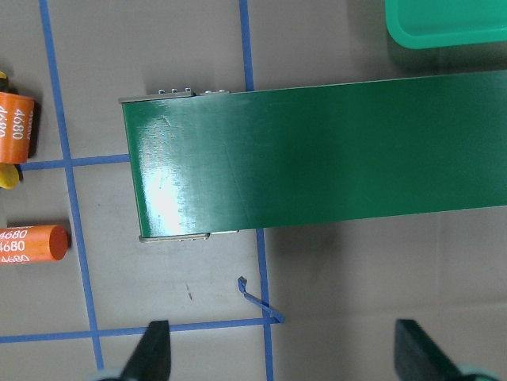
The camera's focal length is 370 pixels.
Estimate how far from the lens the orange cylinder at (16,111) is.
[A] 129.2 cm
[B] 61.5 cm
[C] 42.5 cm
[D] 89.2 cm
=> [C]
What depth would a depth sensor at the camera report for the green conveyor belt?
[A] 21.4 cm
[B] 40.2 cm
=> [B]
